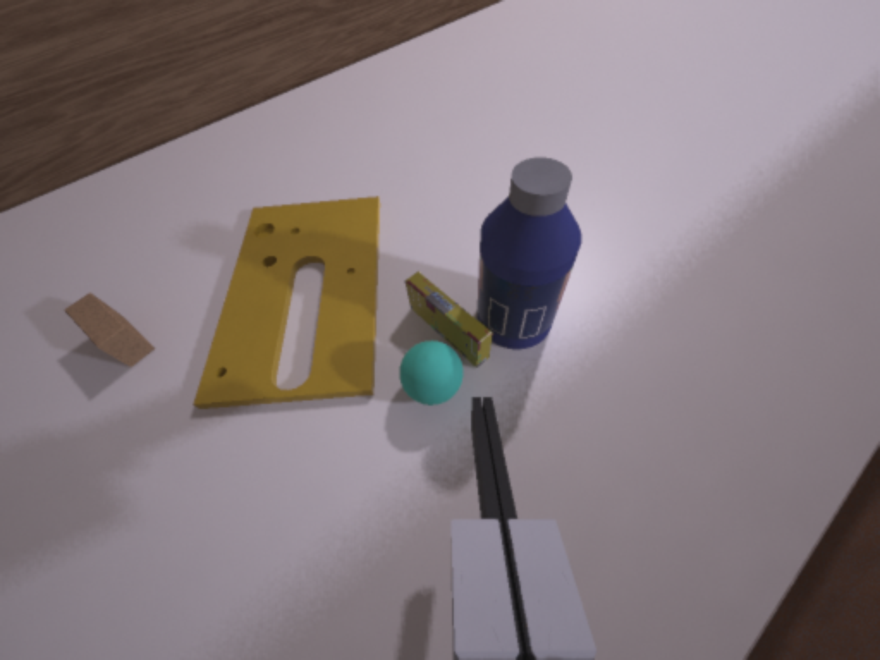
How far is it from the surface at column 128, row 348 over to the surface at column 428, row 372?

approx. 23.4 centimeters

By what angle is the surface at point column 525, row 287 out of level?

approx. 90°

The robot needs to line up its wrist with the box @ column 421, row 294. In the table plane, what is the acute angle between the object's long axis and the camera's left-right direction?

approx. 48°

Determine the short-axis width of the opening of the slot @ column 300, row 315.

approx. 2.9 centimeters

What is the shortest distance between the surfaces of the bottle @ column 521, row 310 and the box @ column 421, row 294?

approx. 1.1 centimeters

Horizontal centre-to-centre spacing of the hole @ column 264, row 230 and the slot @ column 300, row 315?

approx. 11.4 centimeters

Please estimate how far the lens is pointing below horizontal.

approx. 58°

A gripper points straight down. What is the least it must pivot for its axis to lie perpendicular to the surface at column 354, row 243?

approx. 0°

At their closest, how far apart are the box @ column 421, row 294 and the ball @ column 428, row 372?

approx. 1.0 centimeters

